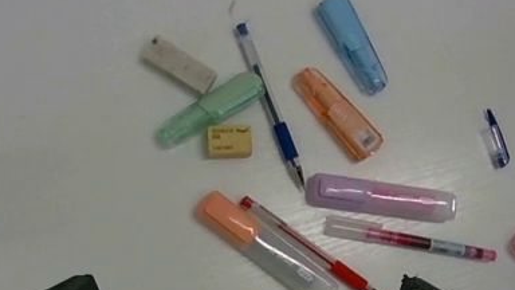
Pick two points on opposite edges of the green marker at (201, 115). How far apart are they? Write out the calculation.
Real size ≈ 8.8 cm
Edges: (158, 142), (260, 79)
Size in the image = √((260 − 158)² + (142 − 79)²) = 120 px
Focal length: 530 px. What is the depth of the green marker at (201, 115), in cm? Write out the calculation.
Distance from the camera = focal length × real size ÷ size in the image = 530 × 8.8 ÷ 120 = 38.9 cm
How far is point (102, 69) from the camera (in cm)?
38.6
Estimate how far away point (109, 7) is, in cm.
39.2
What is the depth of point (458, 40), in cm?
44.6
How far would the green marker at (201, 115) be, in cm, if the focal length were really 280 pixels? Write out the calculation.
Distance from the camera = focal length × real size ÷ size in the image = 280 × 8.8 ÷ 120 = 20.5 cm
